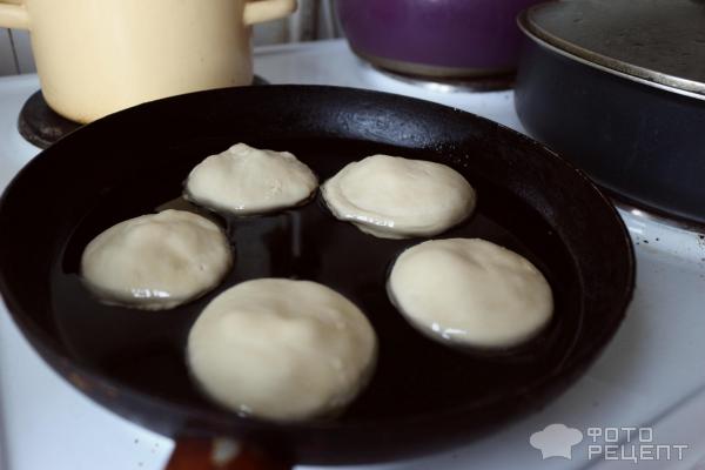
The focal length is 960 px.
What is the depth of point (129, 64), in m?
0.58
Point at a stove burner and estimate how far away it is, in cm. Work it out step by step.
Position in the image: (53, 122)
Opposite edges: (18, 127), (267, 82)
Apparent size = √((267 − 18)² + (127 − 82)²) = 253 px
Actual size ≈ 16.7 cm
Depth = focal length × actual size / apparent size = 960 × 16.7 / 253 = 63.4 cm
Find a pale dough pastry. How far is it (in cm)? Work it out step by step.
Position in the image: (282, 349)
Opposite edges: (188, 347), (374, 351)
Apparent size = √((374 − 188)² + (351 − 347)²) = 186 px
Actual size ≈ 8.7 cm
Depth = focal length × actual size / apparent size = 960 × 8.7 / 186 = 44.9 cm
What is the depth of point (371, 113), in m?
0.63
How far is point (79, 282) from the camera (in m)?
0.50
